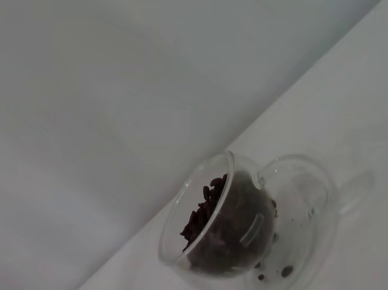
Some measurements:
Depth reading at pixel (349,106)? Answer: approximately 0.300 m
Please tell me the depth of pixel (241,59) as seen from the camera. Answer: approximately 0.433 m
Report the point-to-point distance between pixel (349,106) and pixel (241,59). Answer: approximately 0.157 m
From where this photo was taken, how far away is pixel (120,12)? Answer: approximately 0.429 m
What's the depth of pixel (354,103) in this frame? Answer: approximately 0.299 m
Between pixel (188,236) and pixel (49,120), which is further from where the shot was taken? Answer: pixel (49,120)
